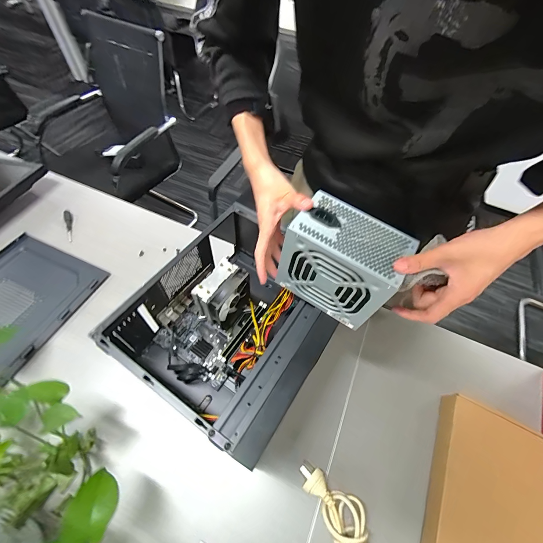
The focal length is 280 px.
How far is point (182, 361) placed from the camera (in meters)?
0.553

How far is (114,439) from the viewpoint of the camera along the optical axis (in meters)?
0.494

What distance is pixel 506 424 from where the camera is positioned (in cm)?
54.9

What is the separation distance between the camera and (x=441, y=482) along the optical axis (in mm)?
445

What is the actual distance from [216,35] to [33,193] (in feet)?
2.378

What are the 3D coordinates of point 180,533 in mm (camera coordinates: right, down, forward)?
(-143, 413, 437)

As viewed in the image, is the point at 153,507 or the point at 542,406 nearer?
the point at 153,507

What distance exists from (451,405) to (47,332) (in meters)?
0.810

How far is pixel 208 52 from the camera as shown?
39.7 cm

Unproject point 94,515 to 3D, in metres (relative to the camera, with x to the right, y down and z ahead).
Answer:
(-0.209, 0.289, 0.328)

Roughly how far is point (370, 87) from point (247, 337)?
0.451 metres

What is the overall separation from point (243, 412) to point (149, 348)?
0.284m

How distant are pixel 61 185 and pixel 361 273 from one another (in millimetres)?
927

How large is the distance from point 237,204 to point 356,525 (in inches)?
22.47

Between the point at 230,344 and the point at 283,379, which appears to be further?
the point at 230,344

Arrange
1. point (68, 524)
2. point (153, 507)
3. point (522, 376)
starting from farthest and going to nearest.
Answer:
point (522, 376), point (153, 507), point (68, 524)

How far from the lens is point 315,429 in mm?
504

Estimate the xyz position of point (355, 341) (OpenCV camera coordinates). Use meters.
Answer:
(0.182, 0.151, 0.598)

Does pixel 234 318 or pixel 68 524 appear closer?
pixel 68 524

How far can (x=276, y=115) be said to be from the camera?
0.447 meters

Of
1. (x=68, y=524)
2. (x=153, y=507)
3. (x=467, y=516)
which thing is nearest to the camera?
(x=68, y=524)

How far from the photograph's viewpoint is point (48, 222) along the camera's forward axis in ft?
2.415

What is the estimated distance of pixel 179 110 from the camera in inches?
93.98
